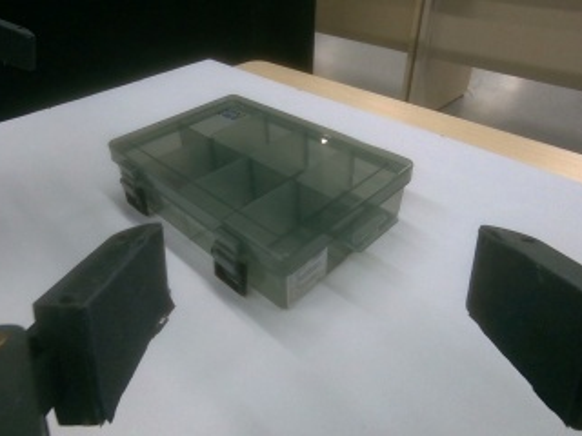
Query: Tell me: pixel (x=57, y=31) or pixel (x=259, y=356), which is nearer the camera?
Result: Pixel (x=259, y=356)
Query: Is pixel (x=88, y=327) nearer than 10 centimeters to the camera or not? Answer yes or no.
Result: Yes
Query: Do you think pixel (x=99, y=146) or pixel (x=462, y=344) is closer to the camera?
Result: Pixel (x=462, y=344)
Query: What's the camera depth reading for pixel (x=248, y=122)?
Result: 34.1 centimeters
Query: How far into the scene is pixel (x=421, y=126), counting from the camera?
Result: 46.3 centimeters
